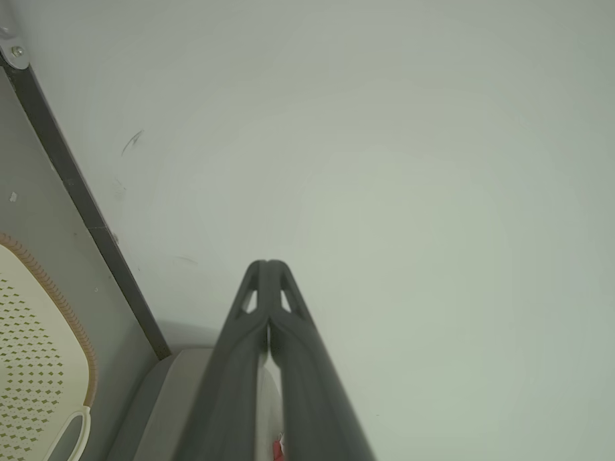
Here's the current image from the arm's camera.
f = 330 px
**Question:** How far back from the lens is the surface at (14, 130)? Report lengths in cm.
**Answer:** 48.2

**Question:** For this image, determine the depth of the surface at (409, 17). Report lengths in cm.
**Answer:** 45.0

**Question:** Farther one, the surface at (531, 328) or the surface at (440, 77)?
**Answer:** surface at (531, 328)

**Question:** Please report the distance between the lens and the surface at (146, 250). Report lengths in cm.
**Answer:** 67.1

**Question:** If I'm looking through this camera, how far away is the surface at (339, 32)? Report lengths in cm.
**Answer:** 45.9

